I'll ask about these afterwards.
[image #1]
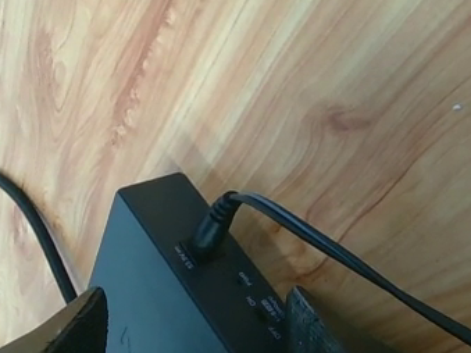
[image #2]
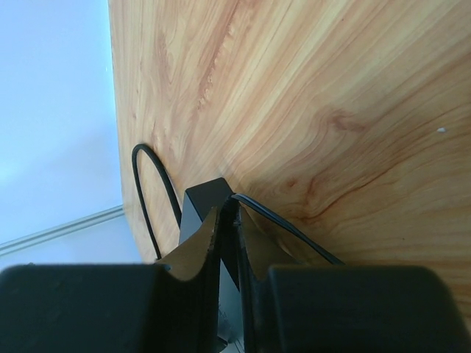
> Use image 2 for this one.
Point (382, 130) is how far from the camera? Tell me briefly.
Point (382, 130) has a depth from the camera of 7.4 cm.
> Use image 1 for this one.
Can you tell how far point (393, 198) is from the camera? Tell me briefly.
The camera depth at point (393, 198) is 11.9 cm.
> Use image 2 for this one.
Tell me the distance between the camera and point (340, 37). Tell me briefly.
Measured from the camera, point (340, 37) is 7.7 cm away.
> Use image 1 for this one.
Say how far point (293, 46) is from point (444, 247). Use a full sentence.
A string stretched from point (293, 46) to point (444, 247) would measure 5.7 cm.
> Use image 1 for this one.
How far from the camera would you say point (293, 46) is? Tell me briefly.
Point (293, 46) lies at roughly 13.1 cm from the camera.
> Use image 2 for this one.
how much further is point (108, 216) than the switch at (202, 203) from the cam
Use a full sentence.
The front-to-back separation from the switch at (202, 203) back to point (108, 216) is 82.3 cm.
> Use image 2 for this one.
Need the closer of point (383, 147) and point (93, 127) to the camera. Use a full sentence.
Looking at point (383, 147) and point (93, 127), what sits nearer the lens is point (383, 147).
